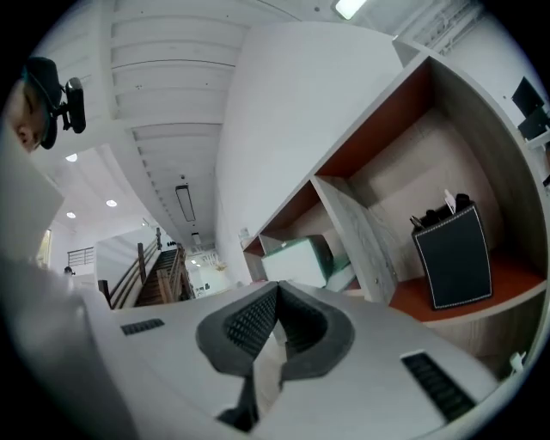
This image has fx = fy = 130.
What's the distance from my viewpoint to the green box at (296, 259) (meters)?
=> approximately 0.169 m
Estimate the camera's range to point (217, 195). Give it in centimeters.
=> approximately 211.7 cm
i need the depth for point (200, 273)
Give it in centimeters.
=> approximately 479.8 cm
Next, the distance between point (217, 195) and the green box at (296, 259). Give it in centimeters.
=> approximately 226.5 cm
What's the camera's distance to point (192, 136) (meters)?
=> approximately 1.371 m
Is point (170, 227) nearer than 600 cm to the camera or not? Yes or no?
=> yes
